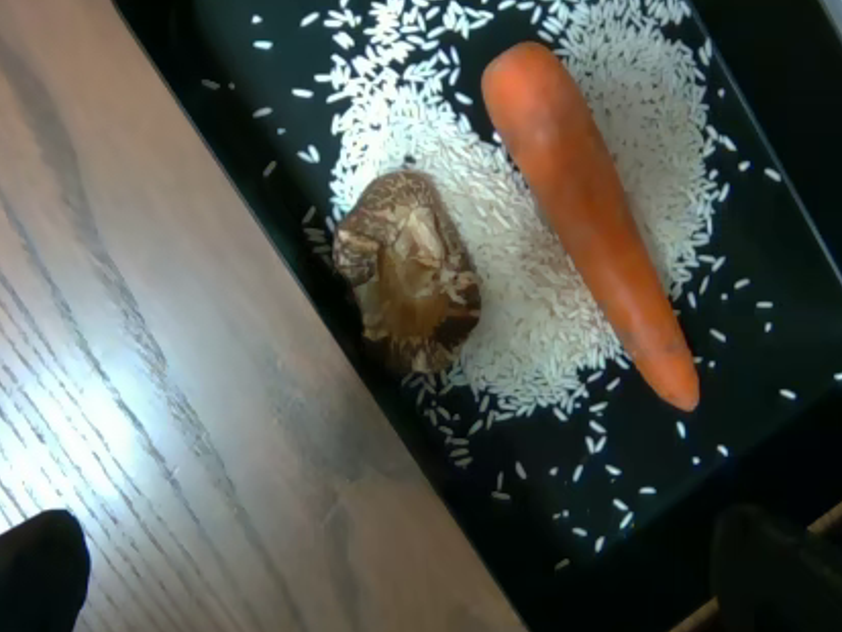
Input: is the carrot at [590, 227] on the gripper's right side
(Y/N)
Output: Y
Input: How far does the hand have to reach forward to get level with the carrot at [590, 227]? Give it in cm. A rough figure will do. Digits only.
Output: 14
